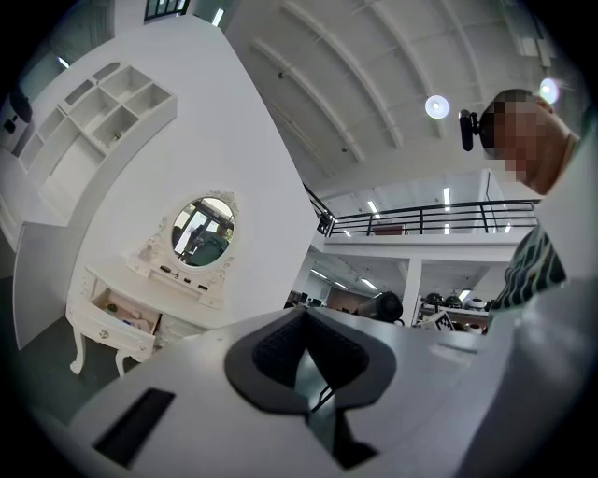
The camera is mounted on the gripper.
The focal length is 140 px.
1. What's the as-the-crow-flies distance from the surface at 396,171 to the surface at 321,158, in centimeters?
Roughly 294.2 centimeters
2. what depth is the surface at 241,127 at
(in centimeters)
Roughly 113.6 centimeters
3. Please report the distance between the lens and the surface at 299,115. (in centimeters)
Roughly 421.3 centimeters
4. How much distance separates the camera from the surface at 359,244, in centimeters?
Roughly 333.6 centimeters
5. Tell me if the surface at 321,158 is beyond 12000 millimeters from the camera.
No
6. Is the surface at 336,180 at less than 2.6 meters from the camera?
No
